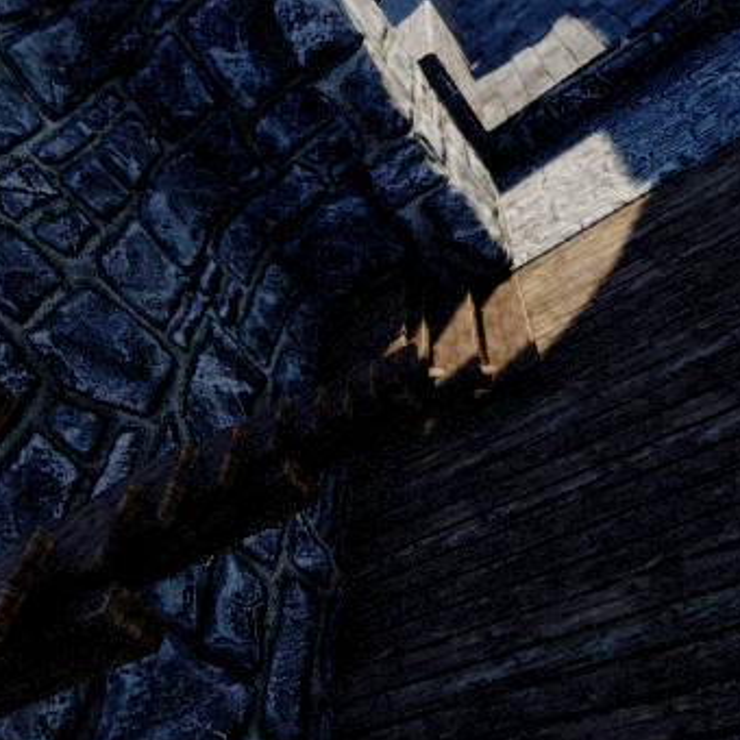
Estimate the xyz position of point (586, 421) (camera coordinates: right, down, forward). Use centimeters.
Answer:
(125, 31, 425)

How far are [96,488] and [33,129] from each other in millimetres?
2347

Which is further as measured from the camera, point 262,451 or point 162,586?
point 162,586

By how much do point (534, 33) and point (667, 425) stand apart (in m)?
6.73

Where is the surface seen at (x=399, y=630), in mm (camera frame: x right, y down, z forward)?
(147, 1485, 3976)

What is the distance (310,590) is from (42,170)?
298 cm

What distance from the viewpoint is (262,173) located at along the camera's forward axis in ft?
18.6

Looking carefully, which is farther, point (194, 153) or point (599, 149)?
point (599, 149)

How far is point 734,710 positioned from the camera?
2715mm

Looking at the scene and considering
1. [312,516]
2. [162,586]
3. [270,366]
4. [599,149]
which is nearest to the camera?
[162,586]

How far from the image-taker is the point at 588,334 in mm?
4833

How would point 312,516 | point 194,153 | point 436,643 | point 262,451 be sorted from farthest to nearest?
point 194,153, point 312,516, point 436,643, point 262,451

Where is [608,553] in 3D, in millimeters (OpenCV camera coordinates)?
(1139, 901, 3518)

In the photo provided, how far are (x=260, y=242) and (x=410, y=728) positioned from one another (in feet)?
12.6

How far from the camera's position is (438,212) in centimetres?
555

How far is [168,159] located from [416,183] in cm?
192

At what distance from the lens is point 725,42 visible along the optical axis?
21.5 feet

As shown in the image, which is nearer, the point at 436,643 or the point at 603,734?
the point at 603,734

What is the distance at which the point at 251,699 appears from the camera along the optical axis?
11.1 feet

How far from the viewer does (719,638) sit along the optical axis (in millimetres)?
2931

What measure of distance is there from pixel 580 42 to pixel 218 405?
5.79m

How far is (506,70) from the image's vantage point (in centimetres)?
857

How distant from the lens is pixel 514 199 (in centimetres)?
704
